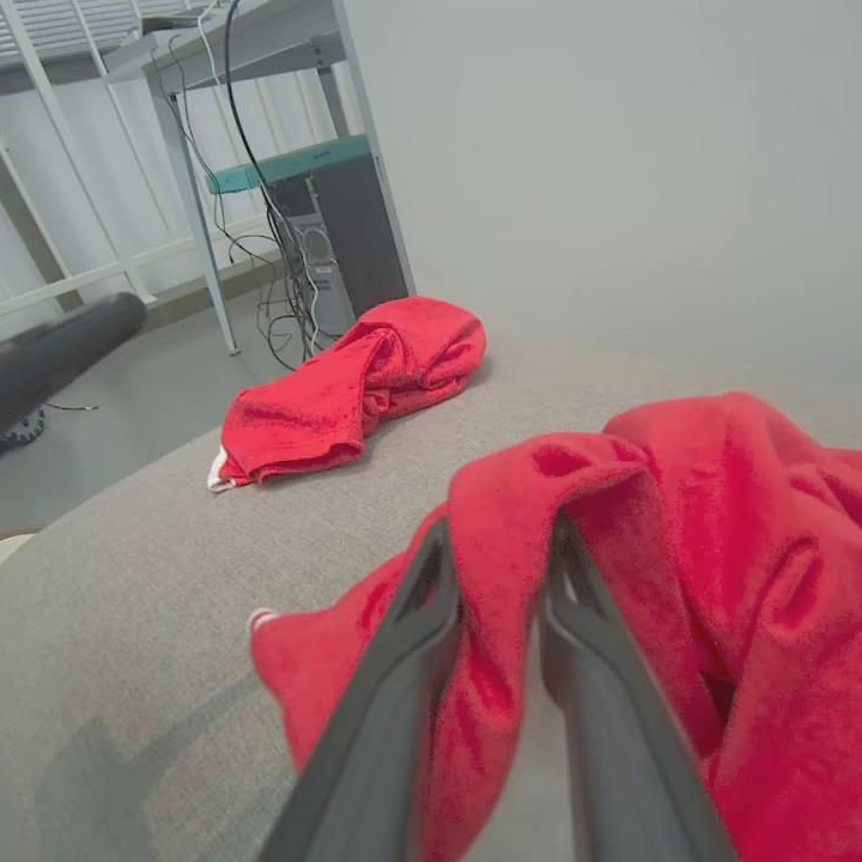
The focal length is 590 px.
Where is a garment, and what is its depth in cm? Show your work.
Position in the image: (405, 357)
Edge pixels: (207, 484), (471, 314)
Apparent span = √((471 − 207)² + (484 − 314)²) = 314 px
True span ≈ 24.9 cm
Distance from the camera = focal length × true span ÷ apparent span = 590 × 24.9 ÷ 314 = 46.8 cm
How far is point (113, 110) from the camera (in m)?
2.17
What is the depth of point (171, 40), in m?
1.16
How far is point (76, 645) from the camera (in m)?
0.32
